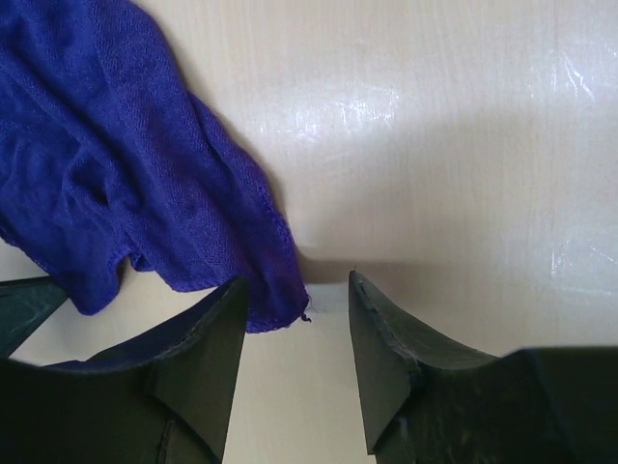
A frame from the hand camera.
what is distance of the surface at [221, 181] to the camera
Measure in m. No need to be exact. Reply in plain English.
Along the camera's viewing axis, the surface at [221, 181] is 0.17 metres out.

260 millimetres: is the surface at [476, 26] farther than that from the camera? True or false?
False.

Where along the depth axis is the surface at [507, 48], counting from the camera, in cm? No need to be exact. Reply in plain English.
The range from the camera to the surface at [507, 48] is 12 centimetres.

